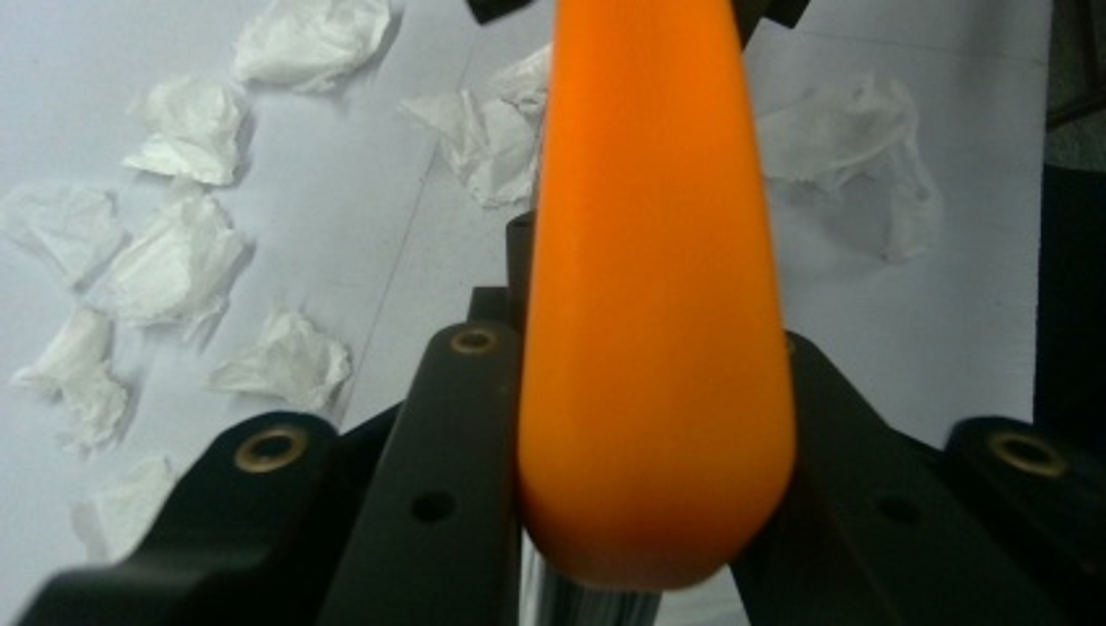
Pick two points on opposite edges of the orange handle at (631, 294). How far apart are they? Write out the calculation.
Real span: about 3.0 cm
Edges: (533, 294), (776, 294)
Span in pixels = 776 - 533 = 243 px
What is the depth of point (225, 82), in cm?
22.9
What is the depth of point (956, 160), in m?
0.183
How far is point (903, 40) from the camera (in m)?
0.198
